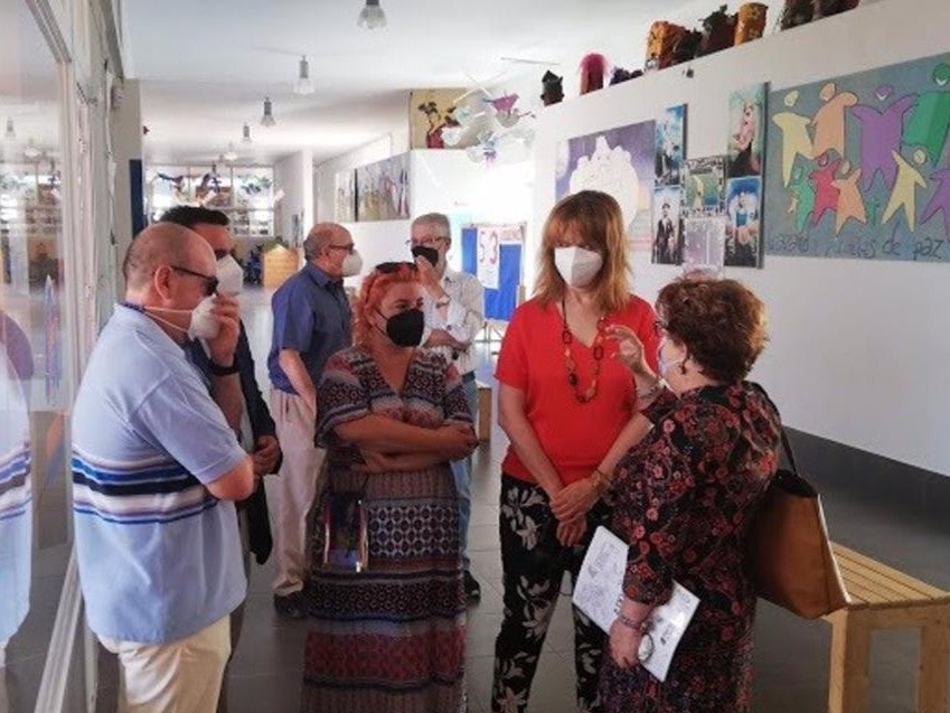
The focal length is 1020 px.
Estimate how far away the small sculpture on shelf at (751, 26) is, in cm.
728.5
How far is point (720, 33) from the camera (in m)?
7.63
